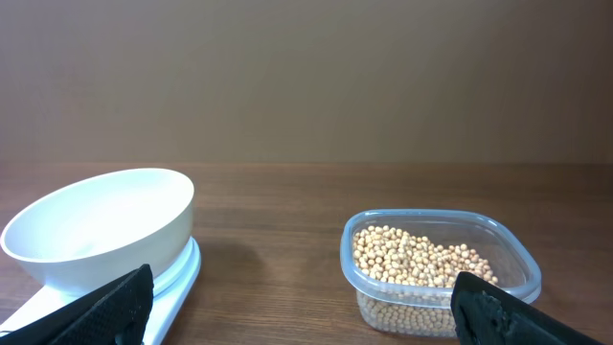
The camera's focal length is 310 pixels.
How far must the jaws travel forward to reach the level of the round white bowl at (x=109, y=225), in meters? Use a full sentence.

Along the tool axis, the round white bowl at (x=109, y=225) sits beyond the tool tip by 0.235 m.

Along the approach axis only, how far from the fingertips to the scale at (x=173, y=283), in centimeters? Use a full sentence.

The approach-axis offset between the TCP and the scale at (x=173, y=283) is 16.5 cm.

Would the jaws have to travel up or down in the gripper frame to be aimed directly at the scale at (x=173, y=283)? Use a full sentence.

For pointing at the scale at (x=173, y=283), the required vertical shift in gripper coordinates is down.

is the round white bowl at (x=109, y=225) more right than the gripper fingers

No.

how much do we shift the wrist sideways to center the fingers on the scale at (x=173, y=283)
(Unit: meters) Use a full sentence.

The side offset from the fingertips to the scale at (x=173, y=283) works out to 0.132 m left.

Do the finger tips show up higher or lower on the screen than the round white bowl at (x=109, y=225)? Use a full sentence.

The finger tips are lower in the photo.

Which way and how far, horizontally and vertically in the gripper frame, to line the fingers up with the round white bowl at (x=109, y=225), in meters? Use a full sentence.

In the tool frame, pointing the fingers straight at the round white bowl at (x=109, y=225) calls for a shift of 0.233 m left and 0.140 m down.

